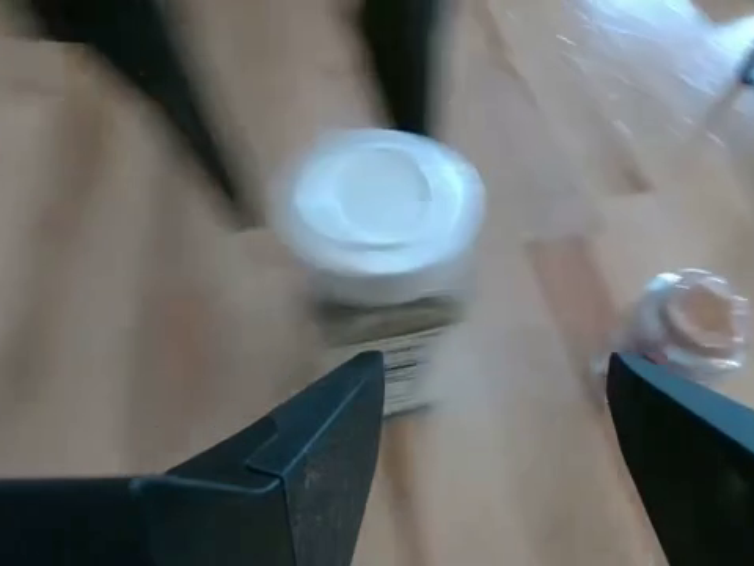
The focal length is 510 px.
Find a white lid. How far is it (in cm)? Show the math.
Pixel: (380, 209)
Opposite edges: (299, 167), (465, 250)
Size in pixels = √((465 − 299)² + (250 − 167)²) = 186 px
Actual size ≈ 4.4 cm
Distance = focal length × actual size / size in pixels = 510 × 4.4 / 186 = 12.1 cm
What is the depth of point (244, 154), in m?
0.261
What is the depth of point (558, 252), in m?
0.252
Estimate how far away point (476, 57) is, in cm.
33.0
